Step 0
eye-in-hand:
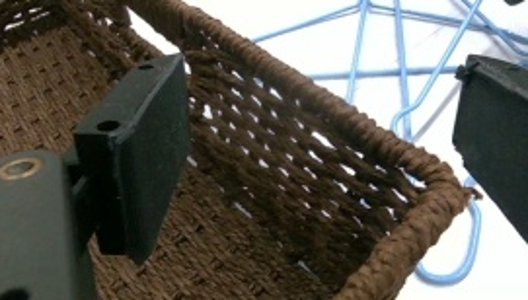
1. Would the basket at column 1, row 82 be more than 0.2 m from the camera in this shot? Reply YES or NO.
YES
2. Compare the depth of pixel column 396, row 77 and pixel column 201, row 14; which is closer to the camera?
pixel column 201, row 14
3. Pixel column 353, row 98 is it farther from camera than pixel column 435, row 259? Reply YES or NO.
YES
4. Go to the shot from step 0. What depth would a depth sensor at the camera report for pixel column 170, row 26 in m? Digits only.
0.220
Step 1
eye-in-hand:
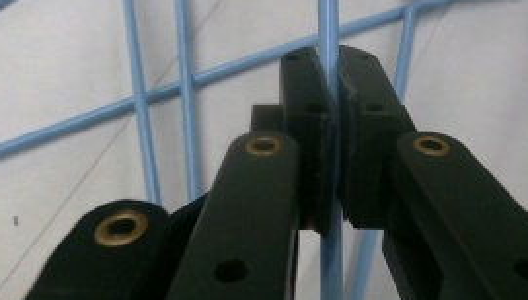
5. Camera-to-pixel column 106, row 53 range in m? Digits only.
0.185
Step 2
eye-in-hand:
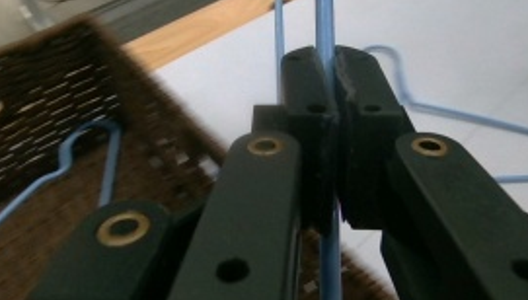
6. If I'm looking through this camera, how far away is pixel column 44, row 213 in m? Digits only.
0.362
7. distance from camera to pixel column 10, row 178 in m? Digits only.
0.382
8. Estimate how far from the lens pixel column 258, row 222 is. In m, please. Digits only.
0.062
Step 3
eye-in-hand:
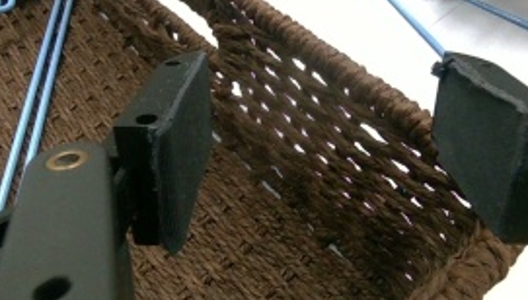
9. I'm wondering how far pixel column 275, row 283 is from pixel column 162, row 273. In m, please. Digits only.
0.057
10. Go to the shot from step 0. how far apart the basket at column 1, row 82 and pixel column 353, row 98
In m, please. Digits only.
0.271
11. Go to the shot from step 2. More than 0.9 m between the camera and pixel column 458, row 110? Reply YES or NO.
NO
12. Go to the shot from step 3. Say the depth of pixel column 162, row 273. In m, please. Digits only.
0.221
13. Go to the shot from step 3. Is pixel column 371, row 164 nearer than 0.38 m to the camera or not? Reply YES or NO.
YES
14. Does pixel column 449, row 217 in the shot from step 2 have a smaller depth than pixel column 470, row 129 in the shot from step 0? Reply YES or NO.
YES
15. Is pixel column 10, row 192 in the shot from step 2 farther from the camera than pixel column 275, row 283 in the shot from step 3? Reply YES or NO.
YES
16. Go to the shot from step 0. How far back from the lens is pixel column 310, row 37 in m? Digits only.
0.366
